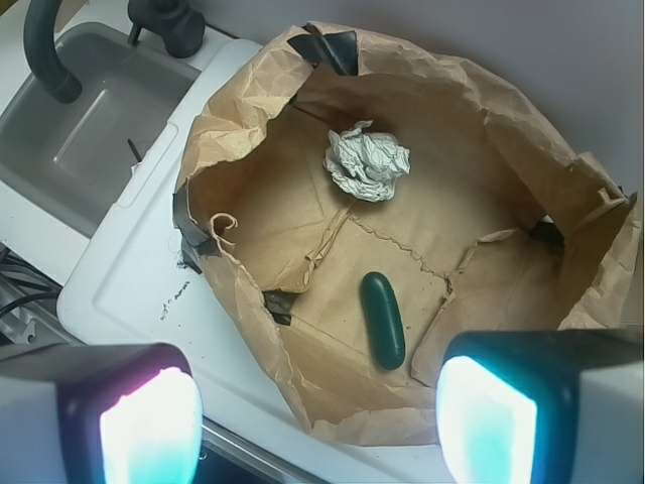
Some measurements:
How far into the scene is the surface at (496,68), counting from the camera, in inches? 8.8in from the camera.
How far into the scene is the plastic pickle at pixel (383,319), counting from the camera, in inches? 9.8in from the camera.
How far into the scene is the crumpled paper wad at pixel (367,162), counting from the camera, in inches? 9.7in from the camera.
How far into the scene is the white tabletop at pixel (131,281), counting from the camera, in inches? 10.5in from the camera.
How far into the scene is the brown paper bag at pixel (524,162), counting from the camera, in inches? 8.8in from the camera.
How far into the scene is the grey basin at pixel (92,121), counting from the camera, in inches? 13.8in from the camera.
